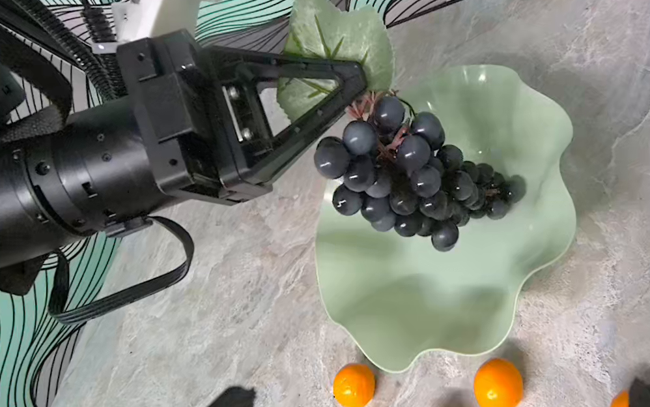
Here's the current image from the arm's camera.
Let me know whether the point at column 408, row 296 is farther from the camera than 200 mm.
yes
Let me know whether the point at column 512, row 244 is farther from the camera than 490 mm.
no
Let me know whether the point at column 23, row 399 is farther from the camera than 1000 mm.
no
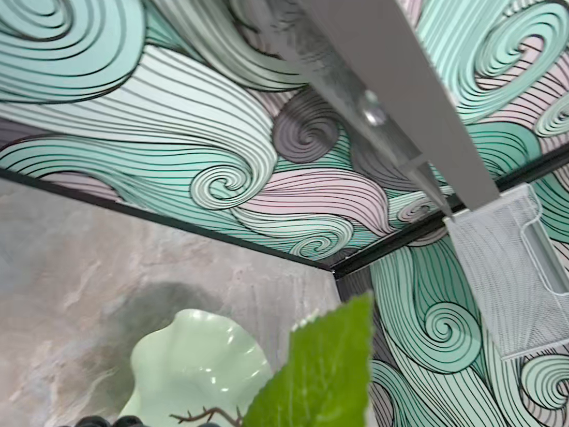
Let me know whether the point at column 511, row 416 is farther from the camera than 2000 mm.
no
Let me know whether the point at column 189, row 68 is farther from the camera than 930 mm.
no
Let me know whether the point at column 191, row 100 is farther from the camera than 300 mm.
yes
